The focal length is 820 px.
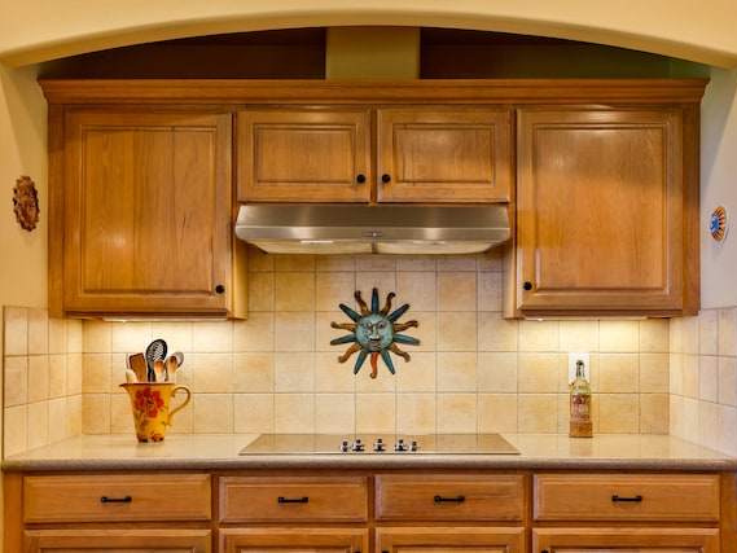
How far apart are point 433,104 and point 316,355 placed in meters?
1.07

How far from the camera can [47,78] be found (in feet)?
9.78

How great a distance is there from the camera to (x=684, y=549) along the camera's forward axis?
2.64 metres

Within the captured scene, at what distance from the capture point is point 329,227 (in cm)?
280

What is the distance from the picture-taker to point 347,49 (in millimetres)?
3035

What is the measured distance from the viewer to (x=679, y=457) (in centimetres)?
265

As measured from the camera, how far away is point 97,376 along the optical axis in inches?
128

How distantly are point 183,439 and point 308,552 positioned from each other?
72 cm

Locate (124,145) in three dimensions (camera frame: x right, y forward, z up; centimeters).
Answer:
(-87, 295, 47)

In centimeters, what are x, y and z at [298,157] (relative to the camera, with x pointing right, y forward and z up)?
(-25, 294, 43)

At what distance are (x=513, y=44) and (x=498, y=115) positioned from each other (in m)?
0.55

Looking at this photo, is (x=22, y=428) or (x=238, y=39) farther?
(x=238, y=39)

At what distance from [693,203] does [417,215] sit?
38.8 inches

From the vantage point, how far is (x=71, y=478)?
2.64 meters

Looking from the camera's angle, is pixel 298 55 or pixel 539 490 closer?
pixel 539 490

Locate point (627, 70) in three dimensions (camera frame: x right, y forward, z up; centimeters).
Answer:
(104, 328, 82)

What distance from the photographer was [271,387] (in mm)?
3242

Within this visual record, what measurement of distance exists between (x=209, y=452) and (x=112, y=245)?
817 millimetres

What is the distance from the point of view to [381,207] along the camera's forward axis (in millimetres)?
2892

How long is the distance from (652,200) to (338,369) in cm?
134
